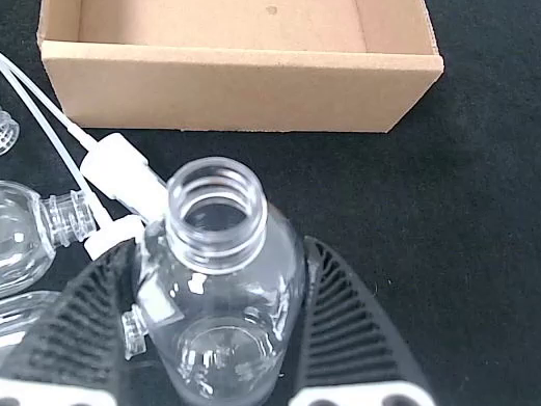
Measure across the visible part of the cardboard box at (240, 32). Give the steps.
Physical size ≈ 14.9 cm
Edges: (37, 32), (433, 32)
Size in the image = 433 − 37 = 396 px
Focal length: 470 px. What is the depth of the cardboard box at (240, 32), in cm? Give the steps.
Depth = focal length × physical size / size in the image = 470 × 14.9 / 396 = 17.7 cm
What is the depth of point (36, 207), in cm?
17.1
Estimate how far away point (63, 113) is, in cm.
20.3
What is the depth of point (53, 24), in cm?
17.8
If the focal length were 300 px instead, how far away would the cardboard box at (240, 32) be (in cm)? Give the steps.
Depth = focal length × physical size / size in the image = 300 × 14.9 / 396 = 11.3 cm
